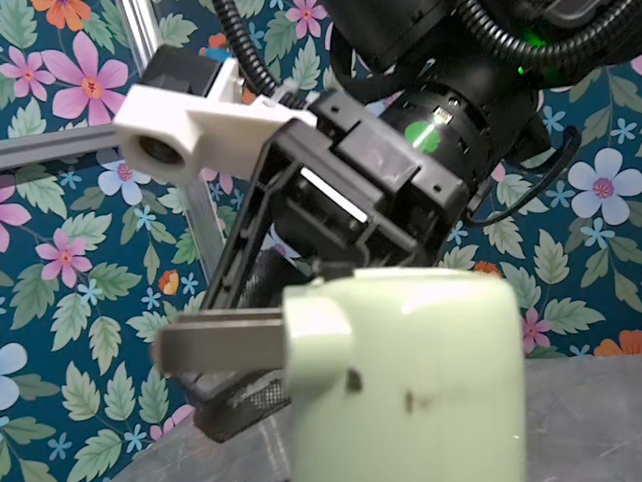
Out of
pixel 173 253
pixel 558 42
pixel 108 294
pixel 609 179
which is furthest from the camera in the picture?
pixel 173 253

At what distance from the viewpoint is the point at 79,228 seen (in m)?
0.770

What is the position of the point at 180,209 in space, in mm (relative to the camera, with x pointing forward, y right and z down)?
(913, -217, -49)

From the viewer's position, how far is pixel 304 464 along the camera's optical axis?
2.87 inches

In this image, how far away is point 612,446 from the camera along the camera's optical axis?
1.521ft

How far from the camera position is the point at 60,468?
714mm

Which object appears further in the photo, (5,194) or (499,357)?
(5,194)

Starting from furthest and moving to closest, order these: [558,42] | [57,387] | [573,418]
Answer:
1. [57,387]
2. [573,418]
3. [558,42]

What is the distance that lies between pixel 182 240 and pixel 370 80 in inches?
27.48

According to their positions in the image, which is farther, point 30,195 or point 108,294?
point 108,294

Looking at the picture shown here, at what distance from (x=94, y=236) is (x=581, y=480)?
66.2 centimetres

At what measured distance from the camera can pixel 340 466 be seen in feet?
0.223

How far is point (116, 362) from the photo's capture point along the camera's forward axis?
2.594 feet

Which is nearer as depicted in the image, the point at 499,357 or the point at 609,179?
the point at 499,357

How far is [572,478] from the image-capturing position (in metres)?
0.444

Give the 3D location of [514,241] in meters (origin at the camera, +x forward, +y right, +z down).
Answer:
(0.674, 0.260, 0.001)

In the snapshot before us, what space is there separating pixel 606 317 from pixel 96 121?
0.737 meters

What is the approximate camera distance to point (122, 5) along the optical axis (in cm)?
85.0

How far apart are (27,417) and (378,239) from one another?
2.136 ft

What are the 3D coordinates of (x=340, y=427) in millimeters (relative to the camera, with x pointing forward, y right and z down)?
(68, 3, 22)

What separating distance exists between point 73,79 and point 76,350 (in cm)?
33.6

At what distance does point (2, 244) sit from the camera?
27.33 inches
